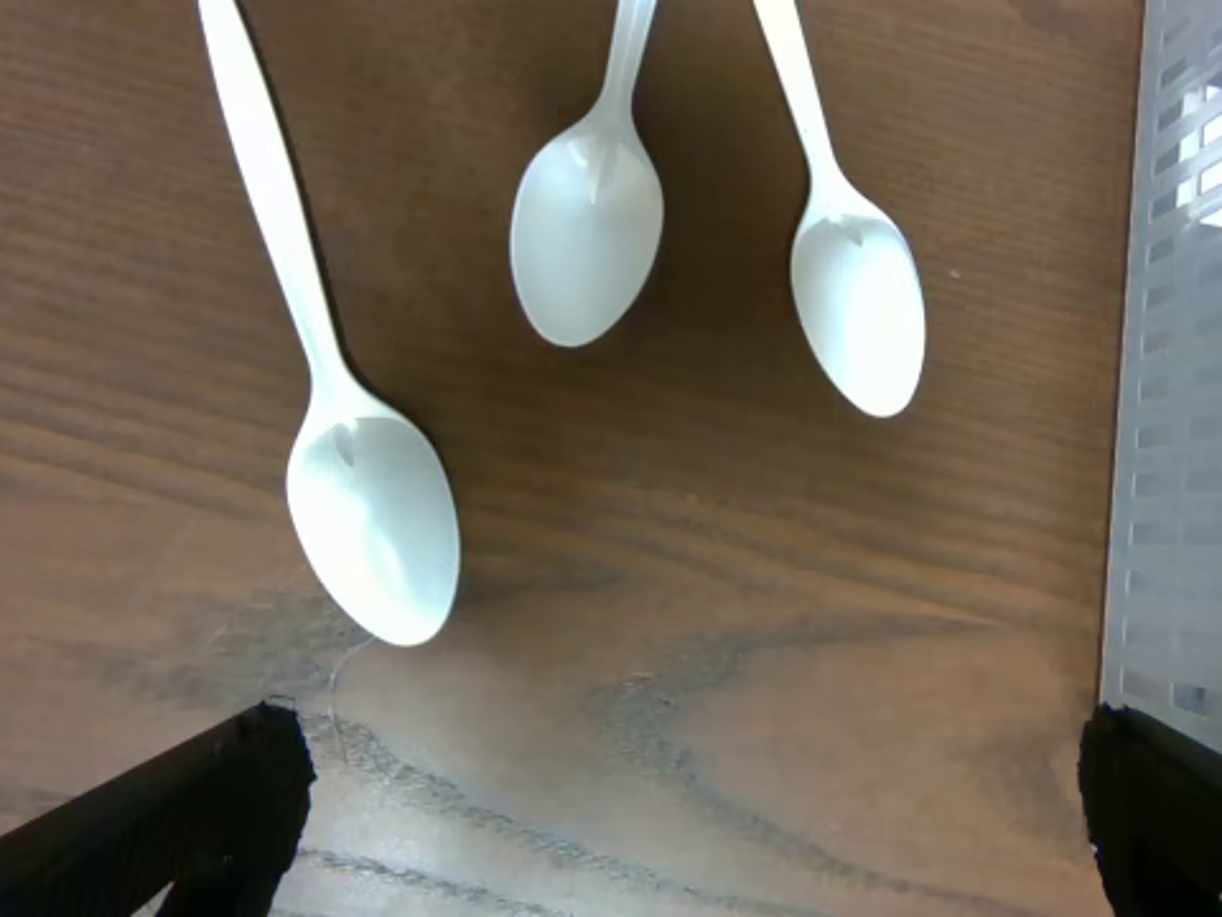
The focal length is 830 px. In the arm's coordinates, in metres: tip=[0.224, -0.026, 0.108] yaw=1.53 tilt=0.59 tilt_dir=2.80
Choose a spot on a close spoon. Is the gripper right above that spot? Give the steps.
Close spoon: pixel (365, 485)
Spot straight below the gripper: (589, 637)
Error right in the picture ≈ -0.056 m
Error up in the picture ≈ 0.037 m
Picture right, in the arm's axes = (cos(yaw), sin(yaw)) = (cos(1.53), sin(1.53)) = (0.041, 0.999)
Picture up, in the arm's axes = (-sin(yaw), cos(yaw)) = (-0.999, 0.041)
Move = error right × picture right + error up × picture up = -0.056 × (0.041, 0.999) + 0.037 × (-0.999, 0.041) = (-0.039, -0.054) m
Goal = tip + move = (0.224, -0.026) + (-0.039, -0.054) = (0.185, -0.080) m
Distance to move = √((-0.039)² + (-0.054)²) = 0.067 m
Lined up (within 0.02 m)? 0.067 ≥ 0.02, so no
